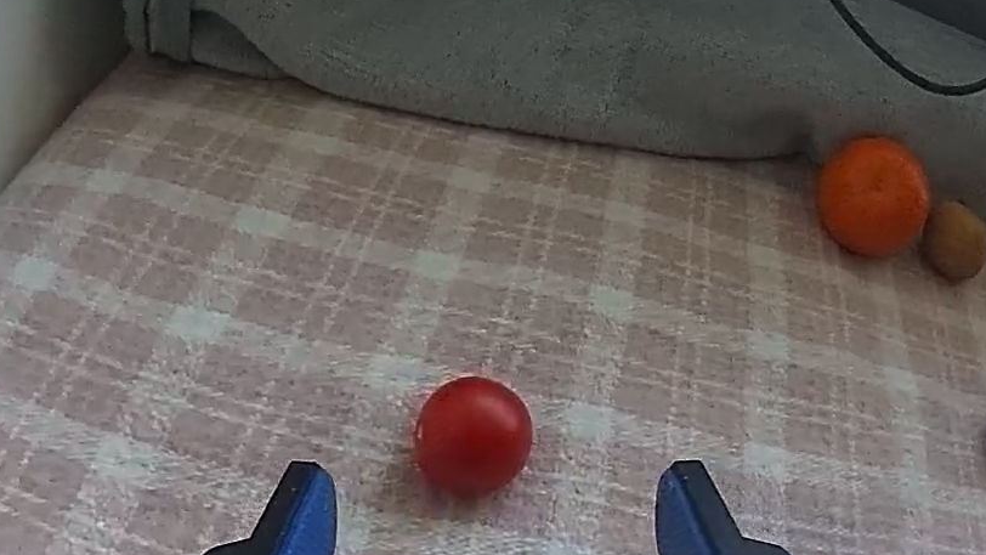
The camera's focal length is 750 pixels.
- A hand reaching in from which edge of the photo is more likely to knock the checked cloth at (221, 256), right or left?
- Left.
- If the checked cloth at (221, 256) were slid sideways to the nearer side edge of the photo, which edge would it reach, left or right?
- Left.
